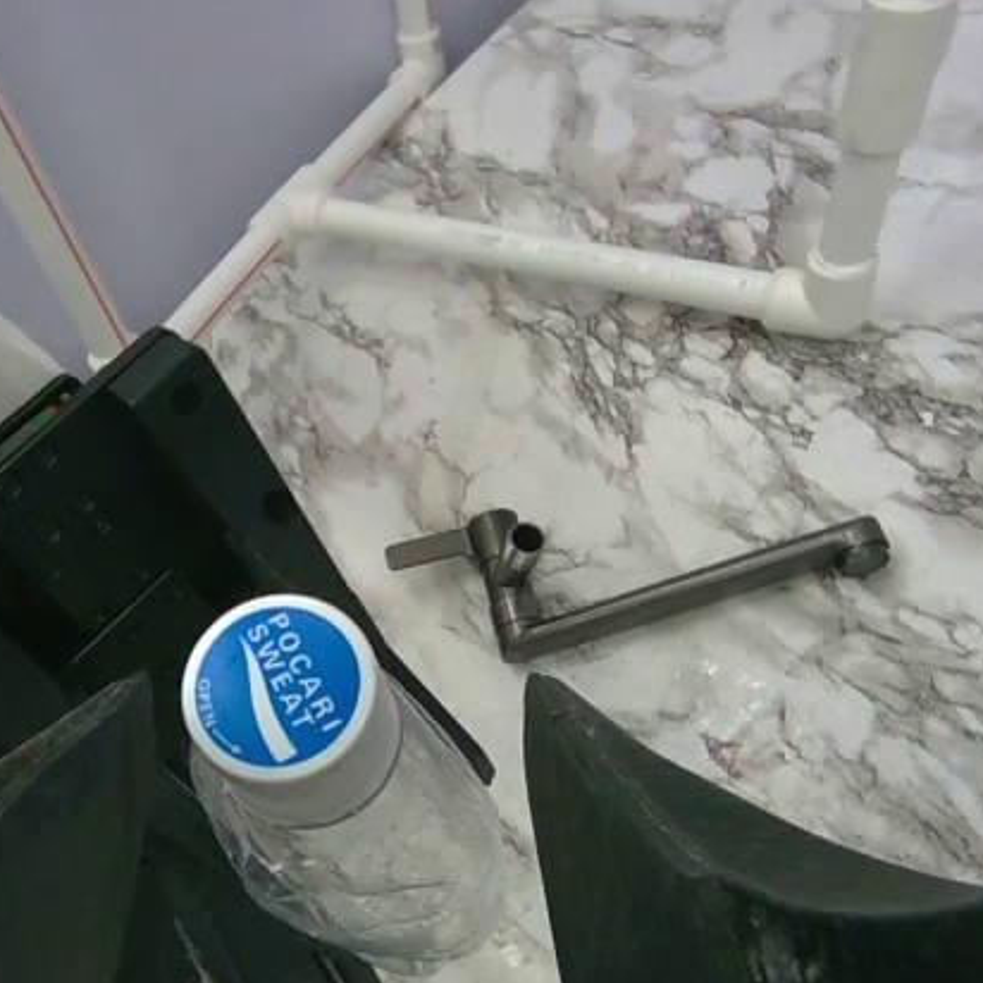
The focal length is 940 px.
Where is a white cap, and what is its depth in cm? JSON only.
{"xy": [287, 705], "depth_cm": 13.5}
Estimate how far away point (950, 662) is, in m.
0.422
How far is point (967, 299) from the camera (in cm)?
48.0
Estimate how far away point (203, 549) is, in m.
0.236
